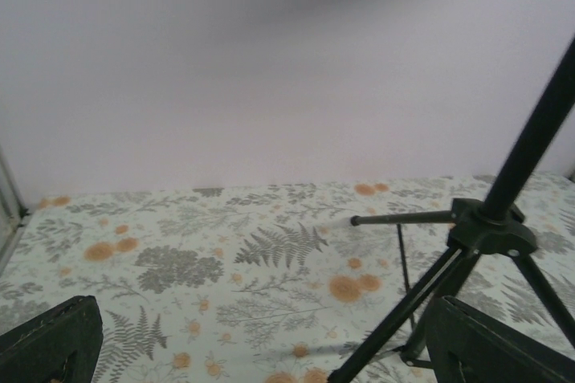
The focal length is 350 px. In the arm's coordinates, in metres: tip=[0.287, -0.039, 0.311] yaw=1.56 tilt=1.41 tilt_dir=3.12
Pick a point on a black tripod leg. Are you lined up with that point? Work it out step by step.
Black tripod leg: pixel (532, 272)
Spot straight below the gripper: below the image
Offset right in the image ≈ 0.221 m
Offset up in the image ≈ 0.131 m
Image right, in the arm's axes = (cos(yaw), sin(yaw)) = (cos(1.56), sin(1.56)) = (0.011, 1.000)
Image up, in the arm's axes = (-sin(yaw), cos(yaw)) = (-1.000, 0.011)
Move = offset right · image right + offset up · image up = 0.221 · (0.011, 1.000) + 0.131 · (-1.000, 0.011) = (-0.129, 0.222) m
Target = tip + move = (0.287, -0.039) + (-0.129, 0.222) = (0.158, 0.183) m
Length of the move = √((-0.129)² + 0.222²) = 0.257 m
Lined up (within 0.02 m)? 0.257 ≥ 0.02, so no
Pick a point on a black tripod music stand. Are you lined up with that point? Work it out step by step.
Black tripod music stand: pixel (489, 232)
Spot straight below the gripper: below the image
Offset right in the image ≈ 0.176 m
Offset up in the image ≈ 0.140 m
Image right, in the arm's axes = (cos(yaw), sin(yaw)) = (cos(1.56), sin(1.56)) = (0.011, 1.000)
Image up, in the arm's axes = (-sin(yaw), cos(yaw)) = (-1.000, 0.011)
Move = offset right · image right + offset up · image up = 0.176 · (0.011, 1.000) + 0.140 · (-1.000, 0.011) = (-0.138, 0.178) m
Target = tip + move = (0.287, -0.039) + (-0.138, 0.178) = (0.149, 0.139) m
Length of the move = √((-0.138)² + 0.178²) = 0.225 m
Lined up (within 0.02 m)? 0.225 ≥ 0.02, so no
